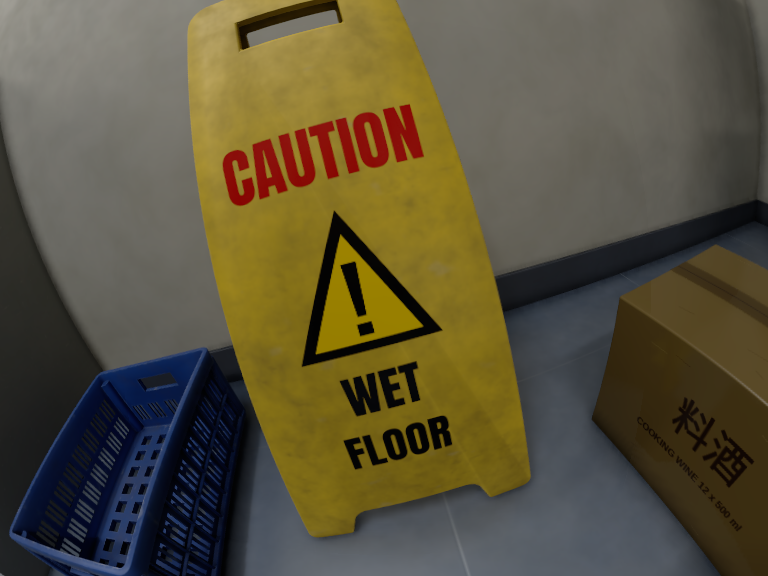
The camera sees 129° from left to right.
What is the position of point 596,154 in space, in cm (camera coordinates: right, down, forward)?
(45.7, -28.7, 59.3)

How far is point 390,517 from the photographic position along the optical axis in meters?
0.373

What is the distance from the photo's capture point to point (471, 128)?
54.5 cm

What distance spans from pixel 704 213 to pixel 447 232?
1050 millimetres

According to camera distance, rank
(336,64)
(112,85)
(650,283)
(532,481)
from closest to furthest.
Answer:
(336,64), (650,283), (532,481), (112,85)

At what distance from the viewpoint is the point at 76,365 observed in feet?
1.809

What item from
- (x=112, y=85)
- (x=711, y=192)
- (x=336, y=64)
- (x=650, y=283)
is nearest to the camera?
(x=336, y=64)

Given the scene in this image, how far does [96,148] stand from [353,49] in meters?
0.550

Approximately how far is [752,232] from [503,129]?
1.143 m

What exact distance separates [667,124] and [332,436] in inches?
38.77

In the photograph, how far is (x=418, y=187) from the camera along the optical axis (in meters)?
0.285

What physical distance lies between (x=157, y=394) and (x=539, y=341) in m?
0.756

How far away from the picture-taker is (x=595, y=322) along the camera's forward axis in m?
0.605

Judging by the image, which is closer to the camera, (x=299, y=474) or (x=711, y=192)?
(x=299, y=474)

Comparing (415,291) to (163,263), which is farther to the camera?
(163,263)

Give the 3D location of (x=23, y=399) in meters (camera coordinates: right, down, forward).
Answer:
(-0.705, 0.218, 0.366)

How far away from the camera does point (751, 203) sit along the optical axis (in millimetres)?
719

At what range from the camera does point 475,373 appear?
323mm

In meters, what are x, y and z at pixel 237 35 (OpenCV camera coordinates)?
(-0.140, -0.241, 0.241)

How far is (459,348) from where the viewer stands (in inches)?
12.46

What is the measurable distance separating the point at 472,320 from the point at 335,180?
0.178m

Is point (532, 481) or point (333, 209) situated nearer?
point (333, 209)

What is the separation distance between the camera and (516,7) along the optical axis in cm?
44.4
